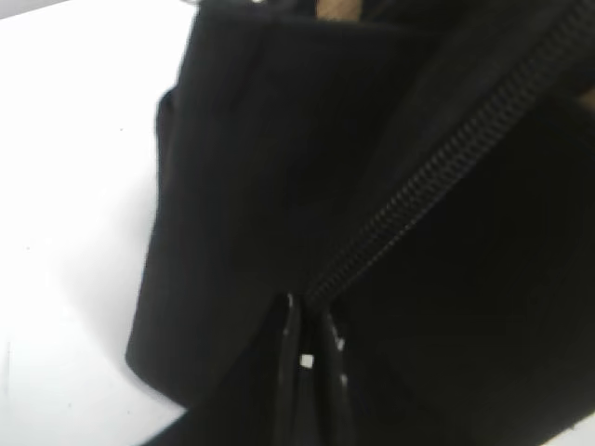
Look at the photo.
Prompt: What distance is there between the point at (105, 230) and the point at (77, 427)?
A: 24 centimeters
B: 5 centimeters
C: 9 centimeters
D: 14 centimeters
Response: C: 9 centimeters

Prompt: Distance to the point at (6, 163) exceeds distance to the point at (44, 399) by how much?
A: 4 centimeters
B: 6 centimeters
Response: B: 6 centimeters

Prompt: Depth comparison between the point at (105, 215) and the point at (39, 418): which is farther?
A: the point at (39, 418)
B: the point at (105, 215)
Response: B: the point at (105, 215)

